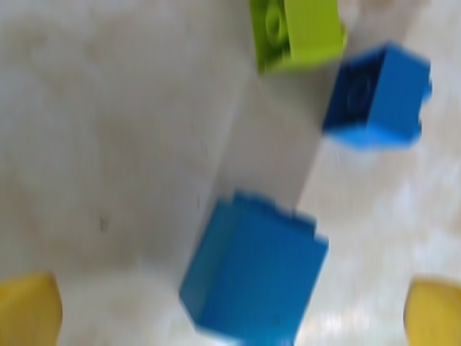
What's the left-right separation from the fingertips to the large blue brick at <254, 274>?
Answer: Right: 0.007 m
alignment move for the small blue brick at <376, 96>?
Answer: Right: 0.049 m and up: 0.025 m
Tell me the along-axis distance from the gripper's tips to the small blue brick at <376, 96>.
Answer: 0.065 m
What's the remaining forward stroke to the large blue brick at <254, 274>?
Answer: 0.027 m
